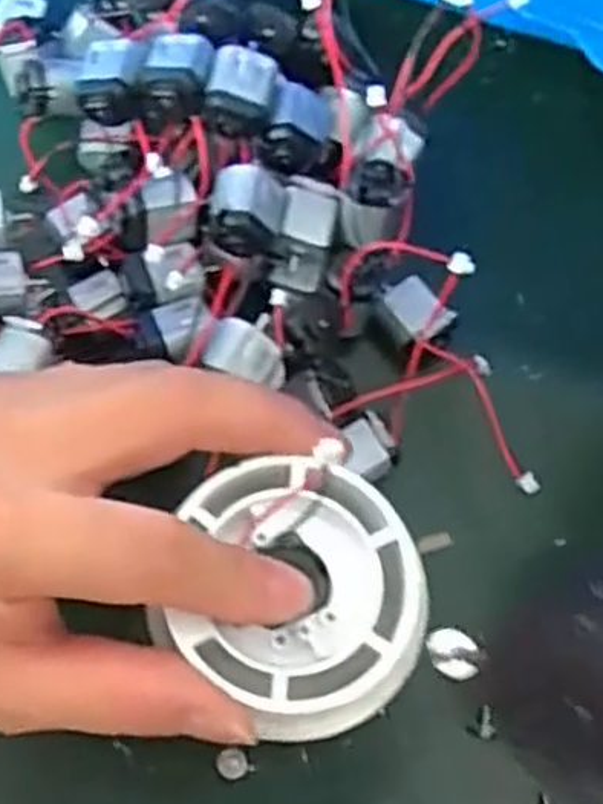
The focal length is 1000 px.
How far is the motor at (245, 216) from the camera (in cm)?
28.9
